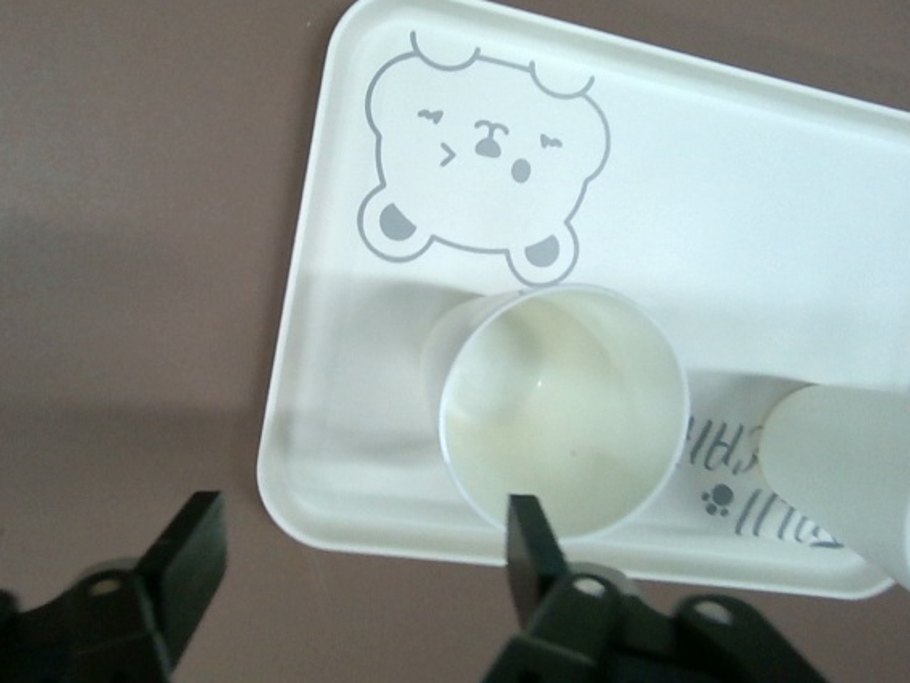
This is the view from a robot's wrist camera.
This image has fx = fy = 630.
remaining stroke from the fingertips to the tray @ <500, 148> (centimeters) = 10
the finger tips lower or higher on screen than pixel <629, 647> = higher
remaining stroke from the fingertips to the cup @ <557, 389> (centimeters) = 10
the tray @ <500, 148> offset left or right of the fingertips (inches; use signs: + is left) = -2
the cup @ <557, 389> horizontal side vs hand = right
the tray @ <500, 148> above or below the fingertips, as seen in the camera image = above
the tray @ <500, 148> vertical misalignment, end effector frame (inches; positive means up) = 5
